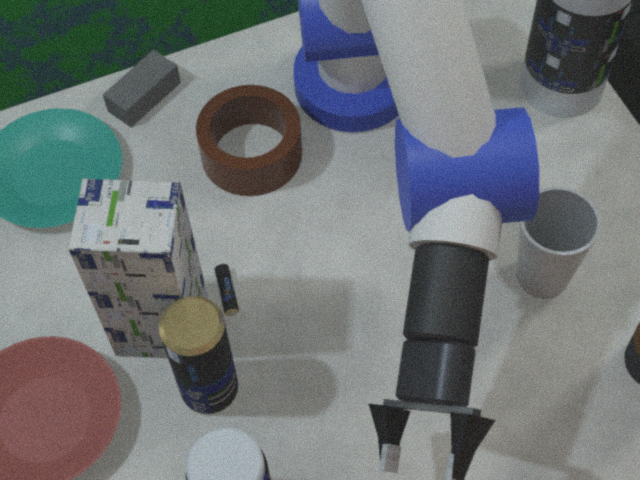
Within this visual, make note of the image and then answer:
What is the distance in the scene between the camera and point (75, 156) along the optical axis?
3.675ft

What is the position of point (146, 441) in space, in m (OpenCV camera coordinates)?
(-0.154, 0.179, 0.965)

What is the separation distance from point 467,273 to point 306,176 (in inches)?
11.48

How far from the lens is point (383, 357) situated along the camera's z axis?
1001 mm

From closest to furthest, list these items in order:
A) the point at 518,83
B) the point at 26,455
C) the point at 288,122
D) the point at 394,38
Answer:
the point at 394,38, the point at 26,455, the point at 288,122, the point at 518,83

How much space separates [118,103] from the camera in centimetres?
112.1

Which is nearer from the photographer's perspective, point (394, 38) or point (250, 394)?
point (394, 38)

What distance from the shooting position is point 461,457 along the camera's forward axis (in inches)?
32.51

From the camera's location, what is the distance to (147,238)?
84.1 cm

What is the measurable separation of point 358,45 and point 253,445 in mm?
406

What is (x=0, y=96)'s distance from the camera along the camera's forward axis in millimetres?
1447

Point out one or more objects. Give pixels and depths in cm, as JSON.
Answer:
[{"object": "can", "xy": [199, 354], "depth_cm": 86.5}]

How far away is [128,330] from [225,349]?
4.35 inches

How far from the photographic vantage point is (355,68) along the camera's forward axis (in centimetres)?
107.9

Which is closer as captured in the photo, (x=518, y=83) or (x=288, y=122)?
(x=288, y=122)

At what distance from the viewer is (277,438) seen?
3.161 feet

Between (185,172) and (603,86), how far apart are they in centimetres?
43.8

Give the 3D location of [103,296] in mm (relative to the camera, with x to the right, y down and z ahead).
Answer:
(-180, 47, 904)
